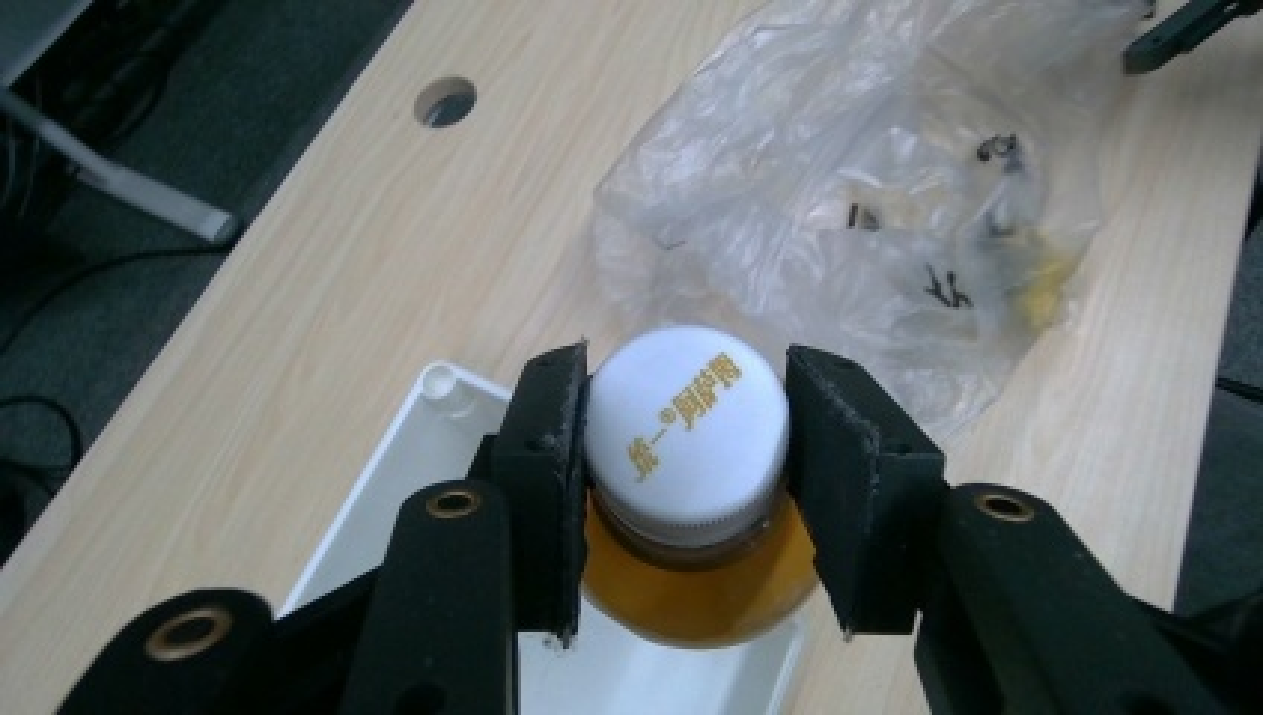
**Question:** If someone slid the white cap at 686,433 over to the plastic bag at 847,210, would it travel up or down in the frame?
[A] up
[B] down
**Answer:** [A] up

**Question:** Would carrying the white cap at 686,433 to the plastic bag at 847,210 move it farther from the camera or closer to the camera?
[A] farther
[B] closer
**Answer:** [A] farther

**Question:** Imagine the robot picked up the plastic bag at 847,210 and placed it at the bottle. Would it have moved the object closer to the camera or farther from the camera?
[A] closer
[B] farther
**Answer:** [A] closer

**Question:** Do you think the bottle is narrow enough for the gripper fingers if they open to 4 cm?
[A] Yes
[B] No
**Answer:** [A] Yes

